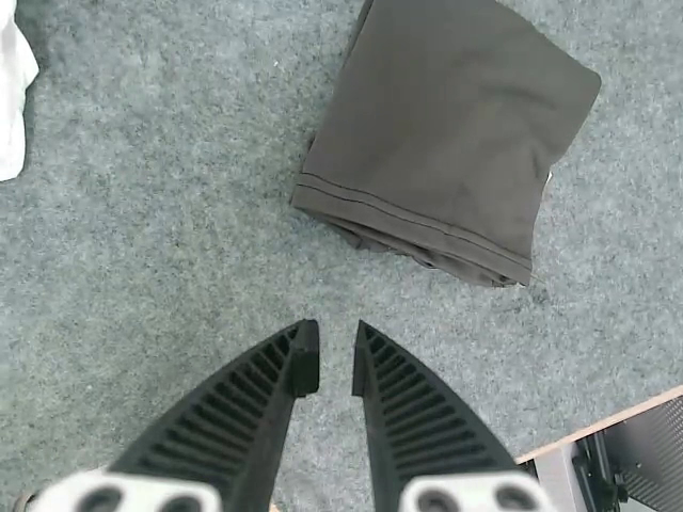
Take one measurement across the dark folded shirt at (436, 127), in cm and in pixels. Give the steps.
Physical span ~ 14.3 cm
Endpoints: (334, 90), (550, 169)
Span in the image = sqrt((550 - 334)**2 + (169 - 90)**2) = 230 px
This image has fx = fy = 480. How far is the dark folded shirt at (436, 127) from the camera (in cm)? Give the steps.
Depth = focal length * physical span / span in the image = 480 * 14.3 / 230 = 29.8 cm
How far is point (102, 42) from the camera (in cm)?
25.1
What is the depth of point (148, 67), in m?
0.257
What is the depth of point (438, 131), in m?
0.285
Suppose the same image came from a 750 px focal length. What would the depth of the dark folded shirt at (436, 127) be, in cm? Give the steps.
Depth = focal length * physical span / span in the image = 750 * 14.3 / 230 = 46.6 cm
